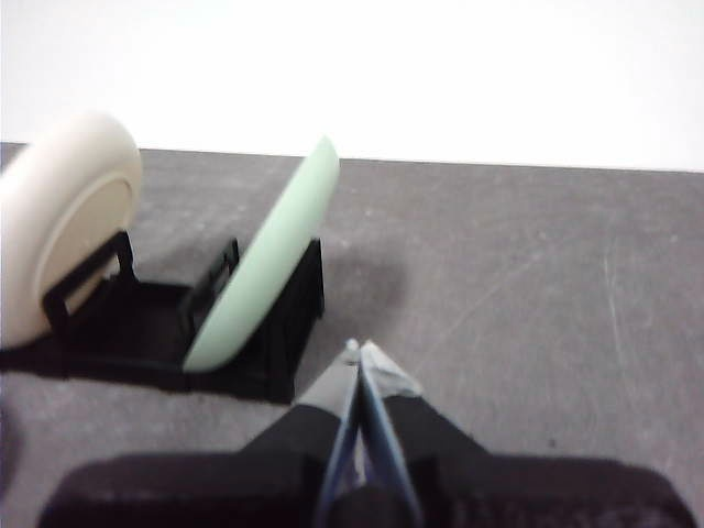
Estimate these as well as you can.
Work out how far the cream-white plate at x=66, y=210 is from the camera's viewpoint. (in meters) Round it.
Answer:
0.33 meters
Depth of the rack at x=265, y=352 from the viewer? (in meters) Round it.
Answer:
0.34 meters
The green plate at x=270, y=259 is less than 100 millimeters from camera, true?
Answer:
No
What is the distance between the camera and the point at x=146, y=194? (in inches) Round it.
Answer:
27 inches
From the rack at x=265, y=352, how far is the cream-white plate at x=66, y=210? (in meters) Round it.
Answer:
0.16 meters
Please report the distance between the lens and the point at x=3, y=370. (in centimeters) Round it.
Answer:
39 centimeters
